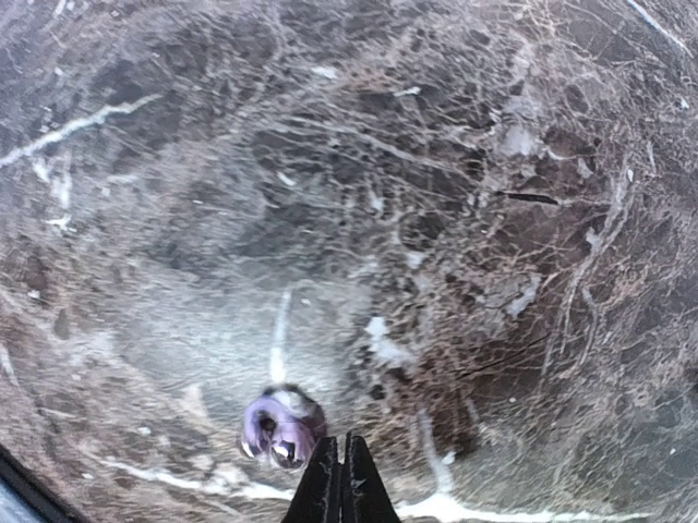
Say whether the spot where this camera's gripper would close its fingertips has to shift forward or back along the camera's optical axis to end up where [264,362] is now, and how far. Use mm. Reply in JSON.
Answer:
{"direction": "forward", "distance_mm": 33}

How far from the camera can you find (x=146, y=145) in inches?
5.27

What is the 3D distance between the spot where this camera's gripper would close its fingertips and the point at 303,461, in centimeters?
4.1

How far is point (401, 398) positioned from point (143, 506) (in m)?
0.147

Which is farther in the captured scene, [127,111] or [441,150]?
[127,111]

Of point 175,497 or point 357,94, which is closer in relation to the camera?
point 357,94

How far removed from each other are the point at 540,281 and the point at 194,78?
0.146 metres

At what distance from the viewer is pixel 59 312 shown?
0.149 m

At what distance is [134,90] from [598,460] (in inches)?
9.47

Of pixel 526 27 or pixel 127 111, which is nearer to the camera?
pixel 526 27

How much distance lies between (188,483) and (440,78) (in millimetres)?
190

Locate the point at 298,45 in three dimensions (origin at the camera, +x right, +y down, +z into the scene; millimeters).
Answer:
(-15, -79, 120)

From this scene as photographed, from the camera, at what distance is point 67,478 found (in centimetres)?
15.9

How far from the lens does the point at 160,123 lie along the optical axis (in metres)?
0.132

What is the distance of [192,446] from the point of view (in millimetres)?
135

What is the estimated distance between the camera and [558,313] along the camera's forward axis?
10.6cm

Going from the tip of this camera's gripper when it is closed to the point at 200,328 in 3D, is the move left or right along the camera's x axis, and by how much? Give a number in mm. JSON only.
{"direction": "left", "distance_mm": 52}

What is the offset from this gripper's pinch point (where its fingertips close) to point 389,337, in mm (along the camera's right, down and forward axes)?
(16, -28, 24)

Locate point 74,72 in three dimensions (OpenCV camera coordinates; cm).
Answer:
(-13.7, -9.9, 14.4)

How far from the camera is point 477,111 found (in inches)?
4.29

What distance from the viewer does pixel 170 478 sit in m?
0.139

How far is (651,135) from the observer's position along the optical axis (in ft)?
0.313

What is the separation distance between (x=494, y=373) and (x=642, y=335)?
58 millimetres

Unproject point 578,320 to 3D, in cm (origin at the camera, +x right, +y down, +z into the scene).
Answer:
(7.9, 1.9, 10.5)

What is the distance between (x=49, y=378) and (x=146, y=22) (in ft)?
0.618
